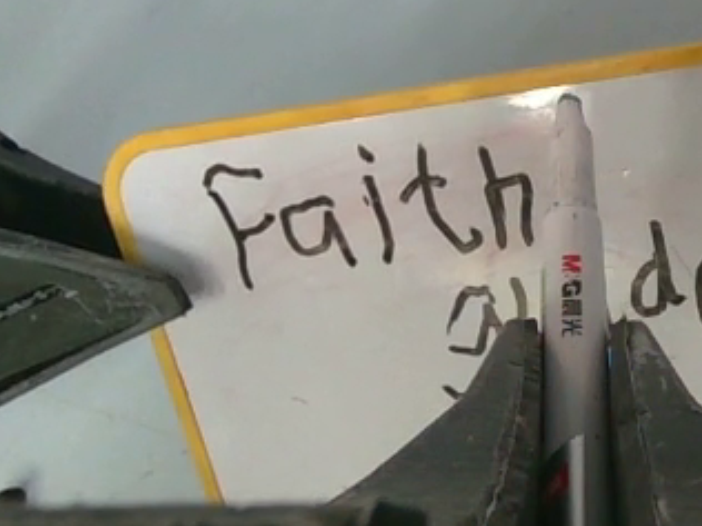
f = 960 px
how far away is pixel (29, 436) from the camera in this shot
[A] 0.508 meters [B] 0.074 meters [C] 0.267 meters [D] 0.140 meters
A
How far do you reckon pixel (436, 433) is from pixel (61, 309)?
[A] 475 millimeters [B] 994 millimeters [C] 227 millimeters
C
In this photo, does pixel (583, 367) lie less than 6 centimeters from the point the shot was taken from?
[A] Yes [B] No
B
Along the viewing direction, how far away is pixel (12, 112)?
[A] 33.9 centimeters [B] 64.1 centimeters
B
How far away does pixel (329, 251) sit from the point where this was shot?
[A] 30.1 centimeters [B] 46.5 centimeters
A
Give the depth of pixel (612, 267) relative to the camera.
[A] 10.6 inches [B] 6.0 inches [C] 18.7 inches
A
